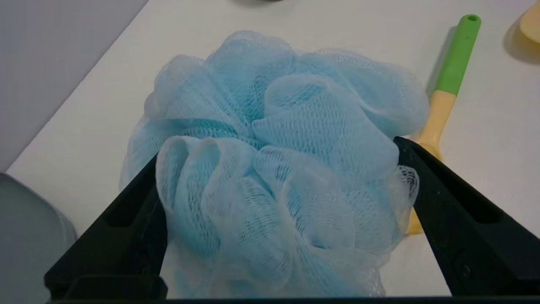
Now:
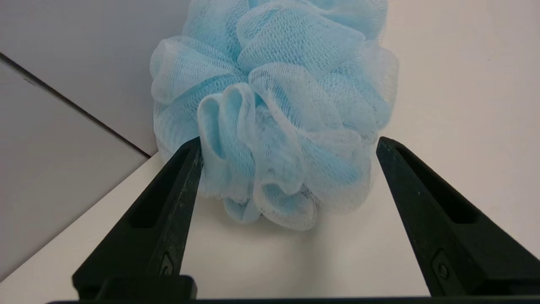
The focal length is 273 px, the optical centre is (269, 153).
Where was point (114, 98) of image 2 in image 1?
out of view
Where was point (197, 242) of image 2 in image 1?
out of view
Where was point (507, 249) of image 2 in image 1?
on the gripper
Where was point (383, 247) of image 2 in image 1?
out of view
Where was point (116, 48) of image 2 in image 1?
out of view
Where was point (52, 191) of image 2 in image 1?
out of view
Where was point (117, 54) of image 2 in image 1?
out of view
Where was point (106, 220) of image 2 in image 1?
out of view
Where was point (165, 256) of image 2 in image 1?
on the gripper
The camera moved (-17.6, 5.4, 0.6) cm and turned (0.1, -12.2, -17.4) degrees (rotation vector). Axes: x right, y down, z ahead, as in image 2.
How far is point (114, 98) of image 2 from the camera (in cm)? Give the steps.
In image 1: out of view, so can't triangulate
Depth ~ 19.5 cm
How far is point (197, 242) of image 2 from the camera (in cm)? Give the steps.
In image 1: out of view, so can't triangulate
Depth ~ 20.8 cm
